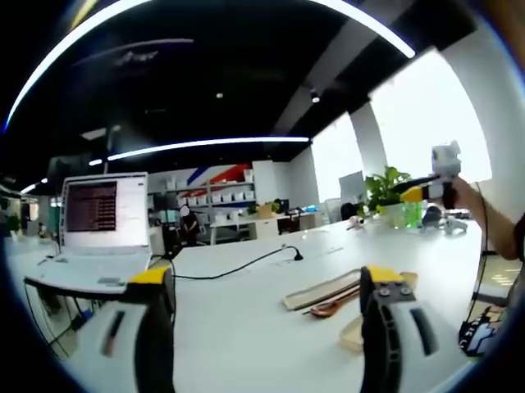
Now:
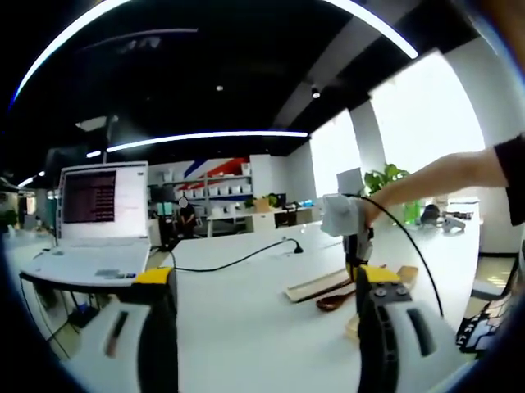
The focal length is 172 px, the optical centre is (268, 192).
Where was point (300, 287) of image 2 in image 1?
[298, 295]
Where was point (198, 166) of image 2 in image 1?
[200, 173]
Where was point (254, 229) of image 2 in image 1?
[257, 236]
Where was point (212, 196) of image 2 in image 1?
[215, 203]
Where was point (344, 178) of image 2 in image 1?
[347, 182]
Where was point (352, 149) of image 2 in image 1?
[353, 152]
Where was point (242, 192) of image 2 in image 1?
[245, 199]
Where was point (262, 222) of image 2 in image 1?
[265, 228]
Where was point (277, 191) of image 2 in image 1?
[280, 197]
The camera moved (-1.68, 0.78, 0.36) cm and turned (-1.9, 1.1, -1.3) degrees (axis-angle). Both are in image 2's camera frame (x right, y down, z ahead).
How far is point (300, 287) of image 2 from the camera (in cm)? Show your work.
Match in image 1: (298, 295)
Lens distortion: too large to triangulate
Depth by eye ≈ 34.8 cm
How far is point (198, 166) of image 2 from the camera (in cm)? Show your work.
Match in image 1: (200, 173)
Lens distortion: too large to triangulate
Depth by eye ≈ 480.7 cm
